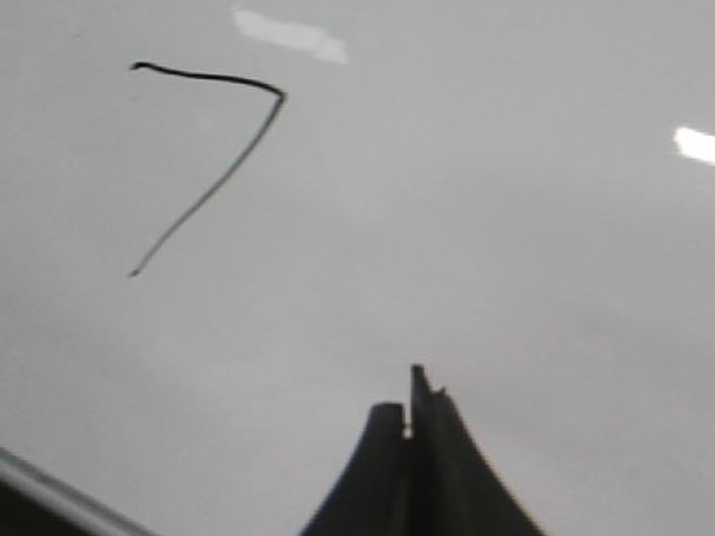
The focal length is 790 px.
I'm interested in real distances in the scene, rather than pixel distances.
The spot at (560, 209) and the spot at (459, 483) are 28 centimeters apart.
The camera depth at the spot at (284, 397) is 42 centimeters.
The photo places the spot at (459, 483) at a depth of 9 centimeters.
Of the spot at (544, 142) and the spot at (96, 364), the one farther from the camera is the spot at (96, 364).
Straight-line distance, the spot at (284, 397) to the spot at (544, 142): 19 centimeters.
The distance from the camera to the spot at (312, 364) is 41 centimeters.
Of the spot at (229, 422) and the spot at (560, 209), the one with the larger depth is the spot at (229, 422).
